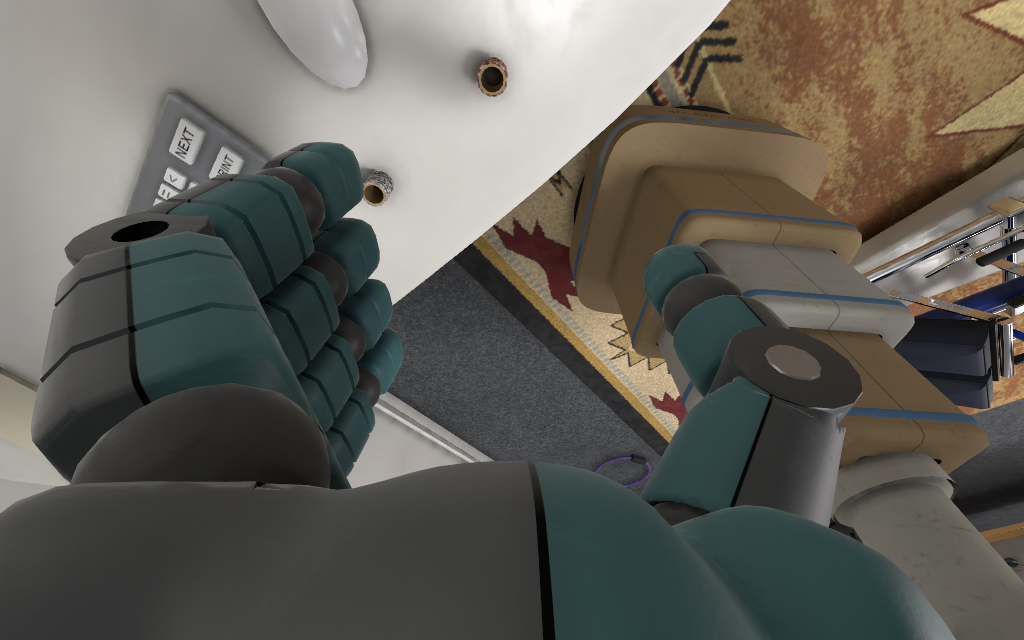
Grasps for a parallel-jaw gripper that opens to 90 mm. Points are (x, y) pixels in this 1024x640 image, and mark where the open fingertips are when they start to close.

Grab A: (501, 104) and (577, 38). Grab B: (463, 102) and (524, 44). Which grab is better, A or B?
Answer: B

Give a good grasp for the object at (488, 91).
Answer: [[464, 67], [520, 81]]

